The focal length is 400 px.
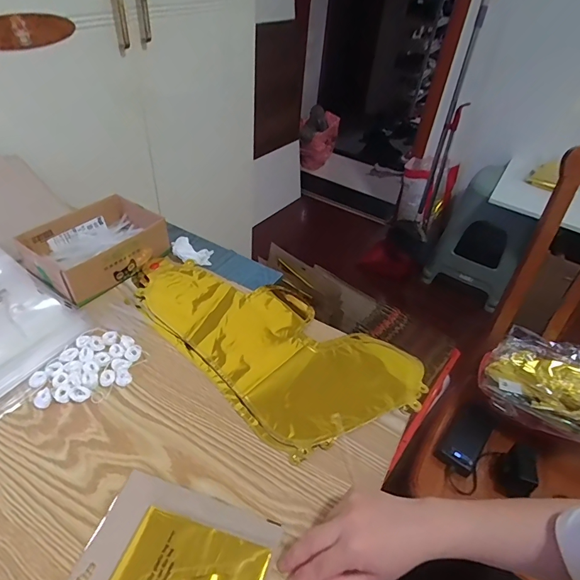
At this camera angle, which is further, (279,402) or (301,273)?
(301,273)

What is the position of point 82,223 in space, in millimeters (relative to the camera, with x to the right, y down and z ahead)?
(-350, -112, 666)

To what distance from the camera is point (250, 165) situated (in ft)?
5.006

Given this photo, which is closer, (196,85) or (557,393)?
(557,393)

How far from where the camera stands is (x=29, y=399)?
47.1 centimetres

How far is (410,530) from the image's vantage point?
348mm

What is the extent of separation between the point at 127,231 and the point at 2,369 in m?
0.289

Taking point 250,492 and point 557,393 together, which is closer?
point 250,492

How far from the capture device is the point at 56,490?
0.399 meters

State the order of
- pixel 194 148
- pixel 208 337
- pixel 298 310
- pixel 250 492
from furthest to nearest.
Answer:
pixel 194 148 → pixel 298 310 → pixel 208 337 → pixel 250 492

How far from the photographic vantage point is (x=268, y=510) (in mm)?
400

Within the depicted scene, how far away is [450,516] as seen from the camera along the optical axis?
0.368m

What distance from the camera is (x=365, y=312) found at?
101.0 centimetres

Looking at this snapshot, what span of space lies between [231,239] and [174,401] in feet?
4.151

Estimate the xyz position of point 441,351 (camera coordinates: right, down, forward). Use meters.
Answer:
(0.357, 0.145, 0.935)

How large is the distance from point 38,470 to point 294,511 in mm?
269

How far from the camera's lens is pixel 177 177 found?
1.468 metres

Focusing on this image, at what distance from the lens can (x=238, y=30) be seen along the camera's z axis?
1.173 metres

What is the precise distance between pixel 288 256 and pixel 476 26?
102.0cm

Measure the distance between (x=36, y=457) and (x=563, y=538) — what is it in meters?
0.517

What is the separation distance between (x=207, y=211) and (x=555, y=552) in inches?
57.76

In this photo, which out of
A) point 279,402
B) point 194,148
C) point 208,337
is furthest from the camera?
point 194,148

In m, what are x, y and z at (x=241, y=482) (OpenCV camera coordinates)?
(-0.052, 0.203, 0.418)
